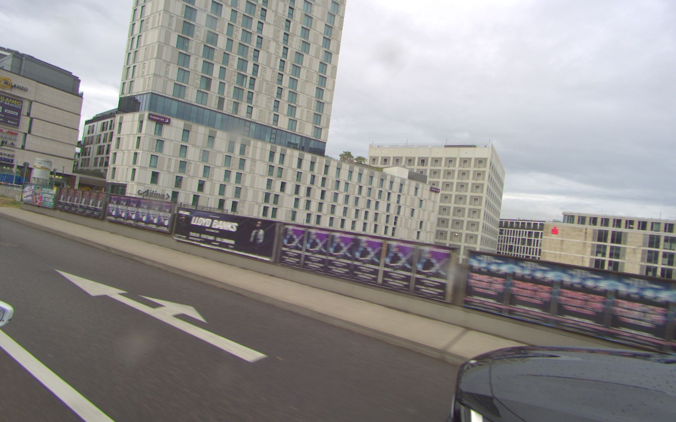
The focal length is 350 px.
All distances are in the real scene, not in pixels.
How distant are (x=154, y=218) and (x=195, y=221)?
1.98 metres

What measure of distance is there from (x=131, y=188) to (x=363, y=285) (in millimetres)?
69234

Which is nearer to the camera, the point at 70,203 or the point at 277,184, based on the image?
the point at 70,203

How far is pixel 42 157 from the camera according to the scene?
71.8 m

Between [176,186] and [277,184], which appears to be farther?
[277,184]

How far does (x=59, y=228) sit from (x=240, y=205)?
2442 inches

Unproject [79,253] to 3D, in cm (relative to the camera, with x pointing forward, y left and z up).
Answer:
(847, 635, -77)

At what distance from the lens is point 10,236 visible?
936 cm

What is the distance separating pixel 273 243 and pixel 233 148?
6811 centimetres

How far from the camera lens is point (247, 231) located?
828 cm

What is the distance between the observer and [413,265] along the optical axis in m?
6.07

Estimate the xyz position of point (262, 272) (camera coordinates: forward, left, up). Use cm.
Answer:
(799, 178, -114)

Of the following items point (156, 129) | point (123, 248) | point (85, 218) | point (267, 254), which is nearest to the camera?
point (267, 254)

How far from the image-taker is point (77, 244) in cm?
959

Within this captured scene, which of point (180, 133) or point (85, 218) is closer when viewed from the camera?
point (85, 218)

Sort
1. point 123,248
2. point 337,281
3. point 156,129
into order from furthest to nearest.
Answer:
point 156,129
point 123,248
point 337,281

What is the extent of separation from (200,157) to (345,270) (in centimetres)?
6806

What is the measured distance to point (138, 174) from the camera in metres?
62.7

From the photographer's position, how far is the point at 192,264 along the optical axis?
8.18 metres

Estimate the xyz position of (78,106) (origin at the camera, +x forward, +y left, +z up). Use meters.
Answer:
(76.07, 57.17, 24.06)

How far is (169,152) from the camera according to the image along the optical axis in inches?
2562

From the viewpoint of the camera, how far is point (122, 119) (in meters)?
68.2

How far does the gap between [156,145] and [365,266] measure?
68.5 meters
